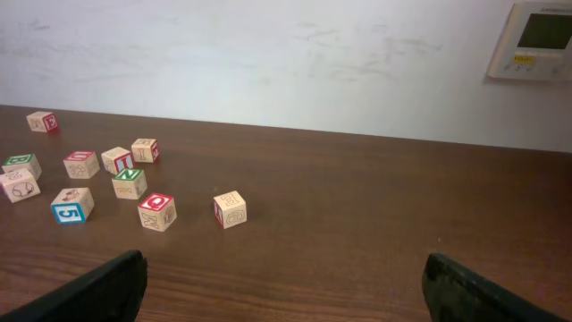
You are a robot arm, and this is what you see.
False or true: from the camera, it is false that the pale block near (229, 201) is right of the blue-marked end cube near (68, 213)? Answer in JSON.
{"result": "false"}
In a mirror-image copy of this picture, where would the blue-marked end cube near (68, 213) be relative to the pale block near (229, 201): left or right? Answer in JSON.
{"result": "right"}
